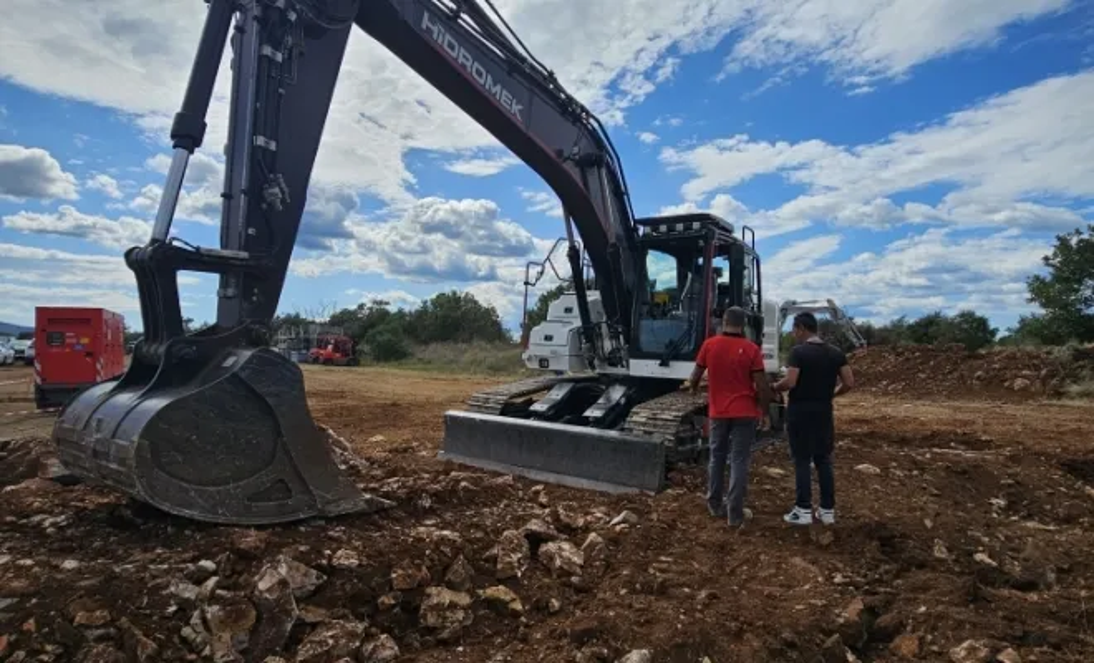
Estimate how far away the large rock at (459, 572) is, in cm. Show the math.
Edges: (459, 554), (459, 590)
True span ≈ 18.4 cm
Span in the image = 590 - 554 = 36 px
Focal length ≈ 780 px
Depth = focal length · true span / span in the image = 780 · 18.4 / 36 = 398.7 cm
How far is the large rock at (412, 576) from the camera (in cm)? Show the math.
Edges: (390, 576), (430, 576)
True span ≈ 19.9 cm
Span in the image = 430 - 390 = 40 px
Depth = focal length · true span / span in the image = 780 · 19.9 / 40 = 388.0 cm
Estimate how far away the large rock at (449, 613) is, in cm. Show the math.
Edges: (418, 614), (474, 614)
True span ≈ 26.2 cm
Span in the image = 474 - 418 = 56 px
Depth = focal length · true span / span in the image = 780 · 26.2 / 56 = 364.9 cm
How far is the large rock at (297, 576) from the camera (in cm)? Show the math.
Edges: (279, 555), (311, 593)
True span ≈ 23.1 cm
Span in the image = √((311 - 279)² + (593 - 555)²) = 50 px
Depth = focal length · true span / span in the image = 780 · 23.1 / 50 = 360.4 cm
